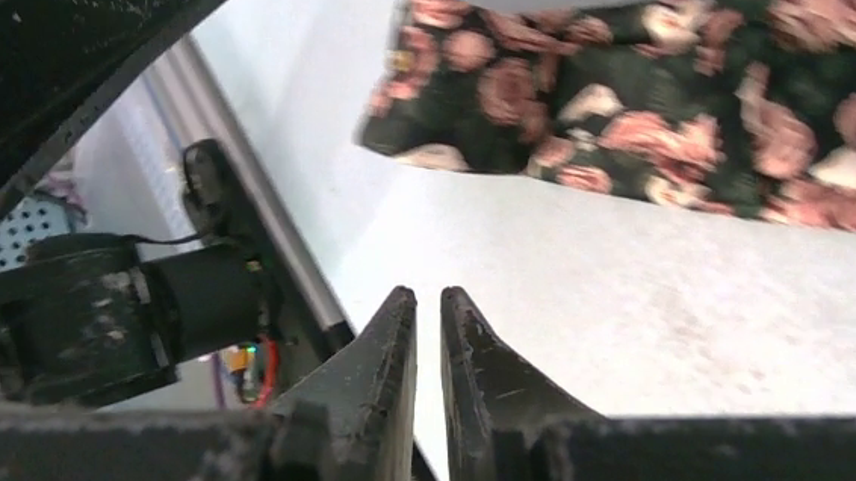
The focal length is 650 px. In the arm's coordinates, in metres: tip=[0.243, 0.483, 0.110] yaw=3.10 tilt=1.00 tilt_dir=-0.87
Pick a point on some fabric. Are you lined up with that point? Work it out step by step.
Fabric: at (835, 99)
Spot straight below the gripper: (649, 228)
Offset right in the image ≈ 0.055 m
Offset up in the image ≈ 0.043 m
Image right, in the arm's axes = (cos(yaw), sin(yaw)) = (cos(3.10), sin(3.10)) = (-0.999, 0.042)
Image up, in the arm's axes = (-sin(yaw), cos(yaw)) = (-0.042, -0.999)
Move = offset right × image right + offset up × image up = 0.055 × (-0.999, 0.042) + 0.043 × (-0.042, -0.999) = (-0.057, -0.041) m
Target = tip + move = (0.243, 0.483) + (-0.057, -0.041) = (0.186, 0.442) m
Length of the move = √((-0.057)² + (-0.041)²) = 0.070 m
Lined up (within 0.02 m)? 0.070 ≥ 0.02, so no
